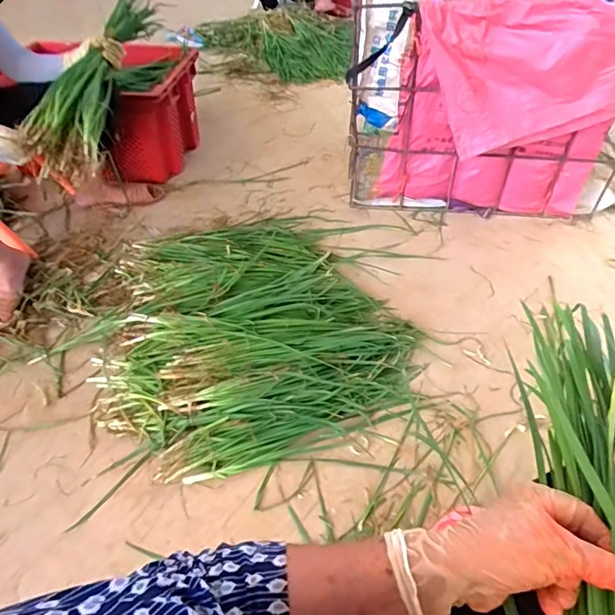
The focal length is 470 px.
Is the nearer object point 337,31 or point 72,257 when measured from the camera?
point 72,257

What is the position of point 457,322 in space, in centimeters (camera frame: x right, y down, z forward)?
(37.8, 3.8, 117.0)

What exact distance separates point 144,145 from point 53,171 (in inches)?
12.33

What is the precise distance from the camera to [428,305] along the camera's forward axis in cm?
120.3

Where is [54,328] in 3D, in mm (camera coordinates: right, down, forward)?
(-627, 53, 1171)

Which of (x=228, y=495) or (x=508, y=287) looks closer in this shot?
(x=228, y=495)

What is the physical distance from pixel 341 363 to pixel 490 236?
2.246ft

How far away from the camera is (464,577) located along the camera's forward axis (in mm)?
323

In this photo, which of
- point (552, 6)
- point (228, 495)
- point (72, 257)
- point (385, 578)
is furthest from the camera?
point (72, 257)

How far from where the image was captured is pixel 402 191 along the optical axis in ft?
4.656

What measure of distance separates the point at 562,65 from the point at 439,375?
762mm

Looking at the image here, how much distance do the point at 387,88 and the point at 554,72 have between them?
70.4 cm

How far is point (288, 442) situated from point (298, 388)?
0.112 metres

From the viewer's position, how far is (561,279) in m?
1.243

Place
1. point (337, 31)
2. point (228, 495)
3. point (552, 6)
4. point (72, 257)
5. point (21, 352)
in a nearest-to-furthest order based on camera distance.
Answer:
point (228, 495), point (552, 6), point (21, 352), point (72, 257), point (337, 31)

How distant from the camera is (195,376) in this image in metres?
0.962

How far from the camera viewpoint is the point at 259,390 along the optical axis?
38.04 inches

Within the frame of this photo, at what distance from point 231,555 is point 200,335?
66.6cm

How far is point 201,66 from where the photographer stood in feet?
7.077

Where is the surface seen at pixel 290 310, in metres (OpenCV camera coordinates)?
(-0.038, 0.007, 1.084)

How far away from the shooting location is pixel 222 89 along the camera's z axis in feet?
6.596

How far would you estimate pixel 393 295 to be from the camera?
3.972 feet
